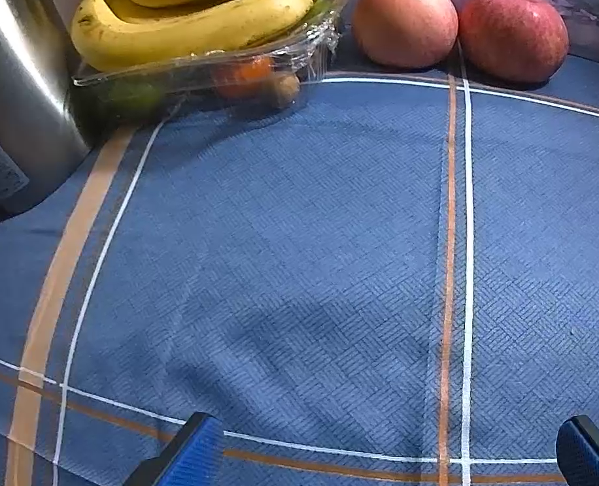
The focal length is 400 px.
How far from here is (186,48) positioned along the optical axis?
21.4cm

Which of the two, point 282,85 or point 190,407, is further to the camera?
point 282,85

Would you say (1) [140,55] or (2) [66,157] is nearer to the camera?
(1) [140,55]

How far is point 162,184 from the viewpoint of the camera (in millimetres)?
238

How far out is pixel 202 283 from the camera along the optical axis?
0.647 feet

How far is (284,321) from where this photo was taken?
179 millimetres

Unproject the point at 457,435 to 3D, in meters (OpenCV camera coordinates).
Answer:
(0.063, 0.079, 0.141)

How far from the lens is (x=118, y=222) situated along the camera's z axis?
23.0cm

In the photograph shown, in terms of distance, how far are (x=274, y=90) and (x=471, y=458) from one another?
8.97 inches

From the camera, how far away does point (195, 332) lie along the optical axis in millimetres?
184

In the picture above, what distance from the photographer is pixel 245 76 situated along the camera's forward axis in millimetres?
222

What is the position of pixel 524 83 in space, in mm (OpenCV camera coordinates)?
(153, -122, 241)

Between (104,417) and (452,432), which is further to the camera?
(104,417)

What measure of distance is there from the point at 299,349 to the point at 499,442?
0.313 feet

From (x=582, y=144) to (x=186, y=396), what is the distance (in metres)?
0.27

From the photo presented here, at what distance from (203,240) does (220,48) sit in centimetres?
11.4

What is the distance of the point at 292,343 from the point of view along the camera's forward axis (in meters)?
0.17
